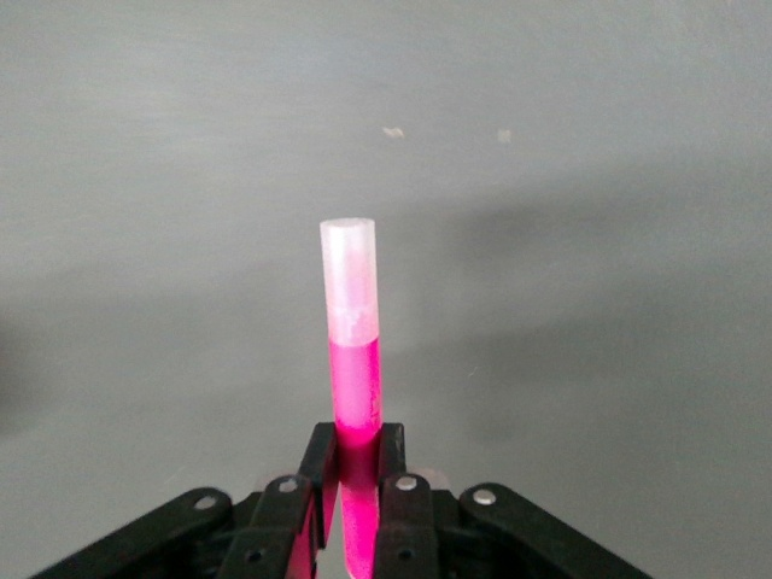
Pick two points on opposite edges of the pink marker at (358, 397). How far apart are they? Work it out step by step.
Physical size ≈ 1.5 cm
Endpoints: (333, 399), (380, 397)
Size in the image = √((380 - 333)² + (399 - 397)²) = 47 px
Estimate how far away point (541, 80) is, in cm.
23.0
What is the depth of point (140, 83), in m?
0.234
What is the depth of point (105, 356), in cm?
28.0
